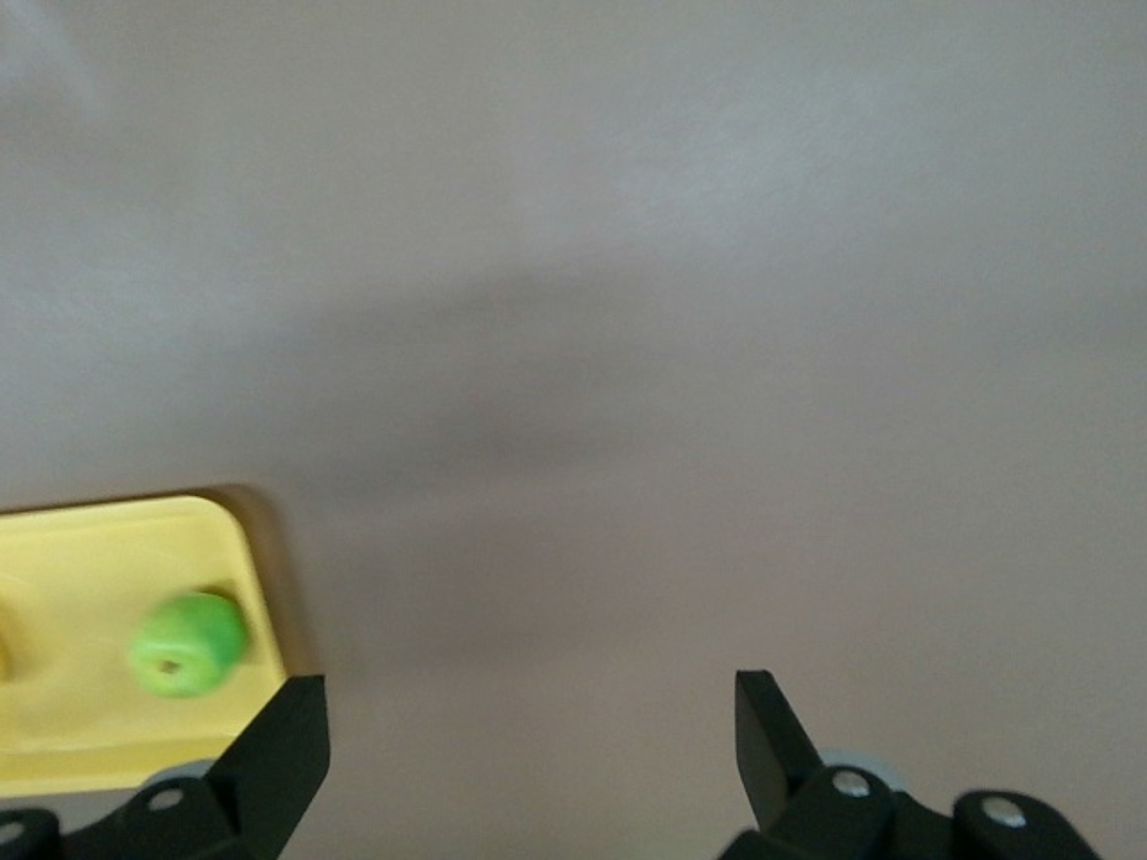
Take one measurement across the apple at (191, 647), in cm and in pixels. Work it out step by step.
Physical size: about 7.6 cm
Edge pixels: (154, 610), (223, 680)
Size in pixels = sqrt((223 - 154)^2 + (680 - 610)^2) = 98 px
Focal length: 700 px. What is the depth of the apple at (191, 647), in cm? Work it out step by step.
Distance = focal length * physical size / size in pixels = 700 * 7.6 / 98 = 54.3 cm
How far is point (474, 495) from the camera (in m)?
0.548
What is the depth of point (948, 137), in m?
0.454
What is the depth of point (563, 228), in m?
0.487
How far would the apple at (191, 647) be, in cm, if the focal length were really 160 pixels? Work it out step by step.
Distance = focal length * physical size / size in pixels = 160 * 7.6 / 98 = 12.4 cm
